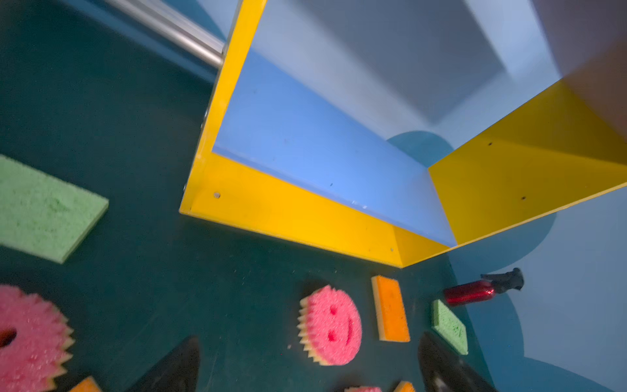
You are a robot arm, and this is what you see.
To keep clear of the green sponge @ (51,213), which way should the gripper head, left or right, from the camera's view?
Right

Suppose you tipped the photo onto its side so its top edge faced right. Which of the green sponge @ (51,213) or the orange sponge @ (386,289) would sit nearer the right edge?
The green sponge

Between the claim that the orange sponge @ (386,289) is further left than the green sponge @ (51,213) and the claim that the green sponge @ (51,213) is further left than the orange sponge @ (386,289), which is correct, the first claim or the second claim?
The second claim

